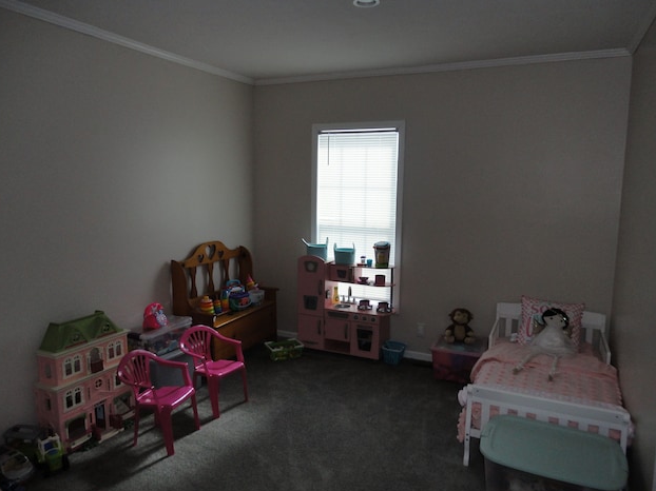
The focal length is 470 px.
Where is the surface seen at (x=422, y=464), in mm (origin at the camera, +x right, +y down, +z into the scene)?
(586, 1357, 2917)

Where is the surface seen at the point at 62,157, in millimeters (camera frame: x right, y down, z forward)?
(-1765, -586, 3126)

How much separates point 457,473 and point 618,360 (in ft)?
4.76

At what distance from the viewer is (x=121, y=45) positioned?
3.49m

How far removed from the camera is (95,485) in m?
2.70

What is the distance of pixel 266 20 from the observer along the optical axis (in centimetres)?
302

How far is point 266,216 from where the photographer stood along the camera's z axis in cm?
520

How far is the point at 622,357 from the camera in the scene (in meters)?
3.11

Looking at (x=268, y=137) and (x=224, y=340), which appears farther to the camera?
(x=268, y=137)

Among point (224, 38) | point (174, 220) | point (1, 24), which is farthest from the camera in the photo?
point (174, 220)

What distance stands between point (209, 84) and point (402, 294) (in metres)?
2.73

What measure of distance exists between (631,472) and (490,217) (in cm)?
221

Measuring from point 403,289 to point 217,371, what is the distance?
6.47 ft

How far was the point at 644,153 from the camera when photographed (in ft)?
9.56

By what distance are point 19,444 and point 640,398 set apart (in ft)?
11.6

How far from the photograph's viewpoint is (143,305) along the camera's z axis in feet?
12.7

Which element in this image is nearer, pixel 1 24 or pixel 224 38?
pixel 1 24

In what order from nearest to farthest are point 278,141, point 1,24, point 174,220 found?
point 1,24 < point 174,220 < point 278,141

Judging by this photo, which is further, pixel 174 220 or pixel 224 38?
pixel 174 220

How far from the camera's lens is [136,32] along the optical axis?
3327 mm

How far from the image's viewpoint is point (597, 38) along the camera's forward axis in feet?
11.0

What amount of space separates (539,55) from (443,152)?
108cm

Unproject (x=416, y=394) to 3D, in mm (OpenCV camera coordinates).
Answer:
(726, 1230, 3876)
